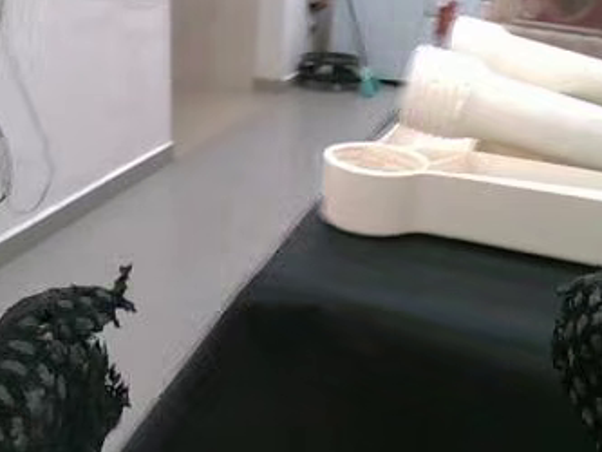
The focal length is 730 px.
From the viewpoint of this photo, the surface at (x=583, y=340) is 9.3 centimeters away.
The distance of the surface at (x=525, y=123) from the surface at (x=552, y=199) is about 6.1 centimeters.
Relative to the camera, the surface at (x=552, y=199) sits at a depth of 35.8 centimeters.
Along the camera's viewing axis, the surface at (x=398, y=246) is 36.6 centimeters out.
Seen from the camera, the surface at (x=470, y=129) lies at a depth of 41.1 centimeters.
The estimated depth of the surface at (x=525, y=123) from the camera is 40.2 centimeters.
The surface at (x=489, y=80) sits 40.5 centimeters from the camera.
